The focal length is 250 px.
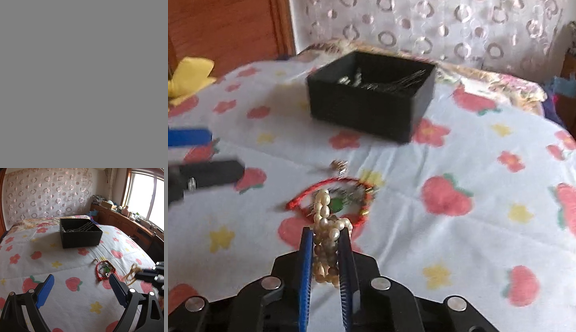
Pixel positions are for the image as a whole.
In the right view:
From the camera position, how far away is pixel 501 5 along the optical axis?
143.3cm

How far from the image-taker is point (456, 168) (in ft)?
0.797

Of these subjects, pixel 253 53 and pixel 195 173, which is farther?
pixel 253 53

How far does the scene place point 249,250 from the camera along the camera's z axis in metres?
0.163

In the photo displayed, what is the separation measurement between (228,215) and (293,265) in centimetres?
14.1

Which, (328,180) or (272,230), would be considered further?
(328,180)

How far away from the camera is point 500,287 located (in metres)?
0.150

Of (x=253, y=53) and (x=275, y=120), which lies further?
(x=253, y=53)

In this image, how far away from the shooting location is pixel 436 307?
0.229ft

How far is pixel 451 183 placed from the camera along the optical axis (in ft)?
0.744

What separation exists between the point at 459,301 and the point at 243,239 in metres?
0.166

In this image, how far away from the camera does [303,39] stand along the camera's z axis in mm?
2123

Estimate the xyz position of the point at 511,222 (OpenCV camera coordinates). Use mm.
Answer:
(129, 48, 194)

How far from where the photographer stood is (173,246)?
15.3 cm

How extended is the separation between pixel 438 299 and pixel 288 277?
4.54 inches

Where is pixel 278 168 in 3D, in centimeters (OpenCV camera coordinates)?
(-9.1, 0.3, 23.2)

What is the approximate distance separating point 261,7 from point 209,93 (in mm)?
952
